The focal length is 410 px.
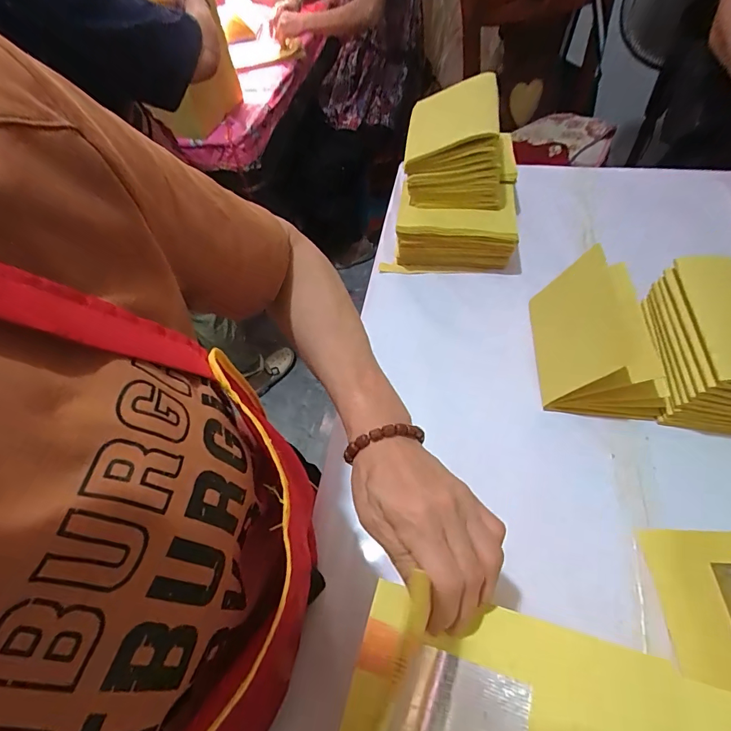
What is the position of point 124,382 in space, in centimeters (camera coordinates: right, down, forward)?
(-9.7, 0.7, 16.3)

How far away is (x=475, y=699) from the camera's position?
0.23 meters

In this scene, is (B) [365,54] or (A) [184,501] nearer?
(A) [184,501]

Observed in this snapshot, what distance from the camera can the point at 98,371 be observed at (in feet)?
0.52

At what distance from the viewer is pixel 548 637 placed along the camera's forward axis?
242 millimetres

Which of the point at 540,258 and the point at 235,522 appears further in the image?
the point at 540,258

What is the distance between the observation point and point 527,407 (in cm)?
48.3

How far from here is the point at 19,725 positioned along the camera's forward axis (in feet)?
0.39

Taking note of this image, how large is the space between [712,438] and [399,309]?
0.39 m

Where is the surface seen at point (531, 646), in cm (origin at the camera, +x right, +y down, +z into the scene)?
(9.8, 16.7, 24.1)

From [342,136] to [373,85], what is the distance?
0.722 feet

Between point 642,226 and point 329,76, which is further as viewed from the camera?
point 329,76

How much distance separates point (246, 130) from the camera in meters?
1.06

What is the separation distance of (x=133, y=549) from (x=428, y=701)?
189 millimetres

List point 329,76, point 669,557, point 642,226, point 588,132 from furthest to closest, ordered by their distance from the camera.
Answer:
point 329,76
point 588,132
point 642,226
point 669,557

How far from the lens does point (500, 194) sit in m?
0.55

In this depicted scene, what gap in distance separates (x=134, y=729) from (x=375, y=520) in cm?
13.7

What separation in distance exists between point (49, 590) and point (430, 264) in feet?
1.85

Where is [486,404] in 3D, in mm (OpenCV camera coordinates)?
(152, 49, 510)

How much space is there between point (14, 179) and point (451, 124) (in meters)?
0.66

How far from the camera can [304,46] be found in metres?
1.26

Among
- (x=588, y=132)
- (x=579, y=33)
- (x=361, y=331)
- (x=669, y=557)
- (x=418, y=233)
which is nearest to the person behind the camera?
(x=361, y=331)

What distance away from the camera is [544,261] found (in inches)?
29.67
